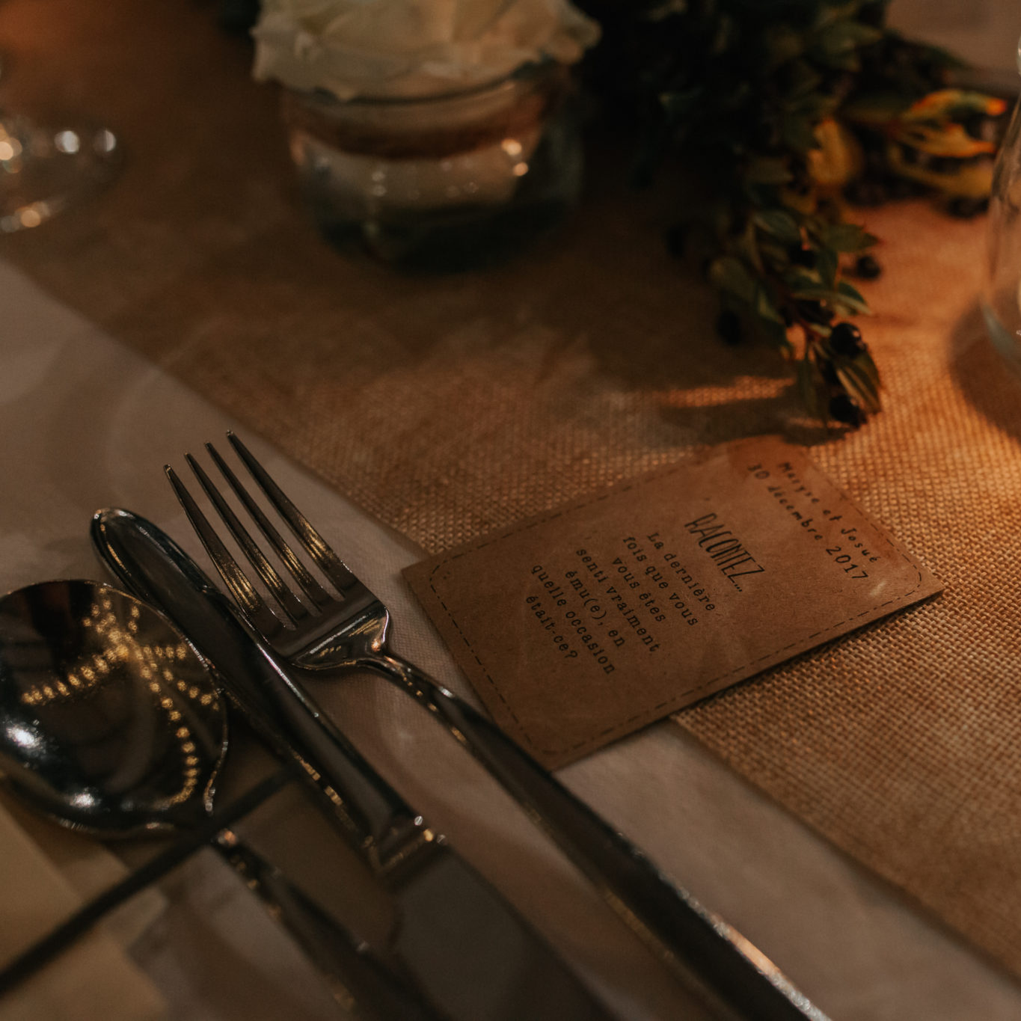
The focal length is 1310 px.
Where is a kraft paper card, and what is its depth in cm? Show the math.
Location: (660, 595)
Edges: (452, 649), (885, 530)
Size in the image = √((885 - 452)² + (649 - 530)²) = 449 px
Actual size ≈ 8.3 cm
Depth = focal length · actual size / size in the image = 1310 · 8.3 / 449 = 24.2 cm
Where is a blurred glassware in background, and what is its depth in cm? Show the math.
Location: (439, 167)
Edges: (301, 179), (580, 155)
Size in the image = √((580 - 301)² + (179 - 155)²) = 280 px
Actual size ≈ 6.7 cm
Depth = focal length · actual size / size in the image = 1310 · 6.7 / 280 = 31.3 cm
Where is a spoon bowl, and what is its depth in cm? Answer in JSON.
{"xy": [90, 709], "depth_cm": 21.1}
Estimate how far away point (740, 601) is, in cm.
24.0
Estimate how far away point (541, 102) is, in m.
0.314
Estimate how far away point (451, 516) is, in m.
0.263
